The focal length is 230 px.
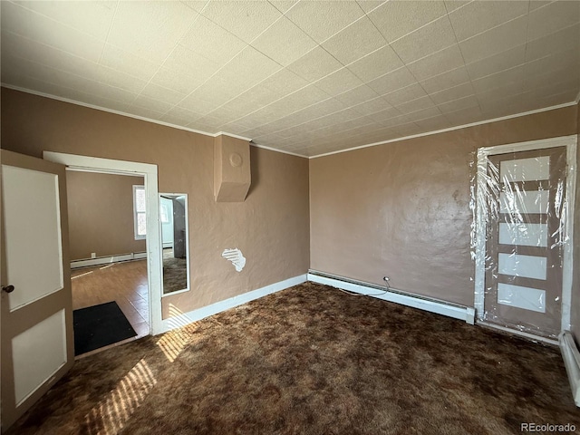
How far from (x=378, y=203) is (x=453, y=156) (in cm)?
119

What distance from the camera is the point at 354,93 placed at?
7.11ft

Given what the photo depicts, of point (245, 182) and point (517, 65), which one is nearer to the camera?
point (517, 65)

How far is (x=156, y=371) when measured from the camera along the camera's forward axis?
215 cm

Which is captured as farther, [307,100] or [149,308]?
[149,308]

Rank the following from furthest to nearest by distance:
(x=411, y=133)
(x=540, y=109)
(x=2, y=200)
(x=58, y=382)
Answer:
(x=411, y=133) → (x=540, y=109) → (x=58, y=382) → (x=2, y=200)

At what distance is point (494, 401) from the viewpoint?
1778 mm

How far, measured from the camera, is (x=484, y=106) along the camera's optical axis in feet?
8.02

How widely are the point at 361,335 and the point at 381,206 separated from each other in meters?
2.03

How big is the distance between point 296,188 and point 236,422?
3616 mm

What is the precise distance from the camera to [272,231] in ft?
13.6

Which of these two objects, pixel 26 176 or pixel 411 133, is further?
pixel 411 133

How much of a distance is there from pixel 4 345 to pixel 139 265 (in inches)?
192

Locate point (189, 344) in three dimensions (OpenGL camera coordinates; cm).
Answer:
(-112, -142, -257)

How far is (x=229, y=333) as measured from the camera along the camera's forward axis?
2.79m

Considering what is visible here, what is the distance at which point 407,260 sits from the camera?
3.55 metres

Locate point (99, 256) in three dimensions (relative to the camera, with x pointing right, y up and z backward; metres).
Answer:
(-5.06, -1.05, -6.10)

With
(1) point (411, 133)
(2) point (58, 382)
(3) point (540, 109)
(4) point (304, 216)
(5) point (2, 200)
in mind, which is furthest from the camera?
(4) point (304, 216)

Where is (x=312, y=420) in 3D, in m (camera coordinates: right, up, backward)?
(0.16, -1.44, -1.63)

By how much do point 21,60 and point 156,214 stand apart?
1621mm

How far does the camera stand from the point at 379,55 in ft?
5.34

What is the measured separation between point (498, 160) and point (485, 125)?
48 centimetres

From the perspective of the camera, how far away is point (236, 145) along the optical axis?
3.37 m
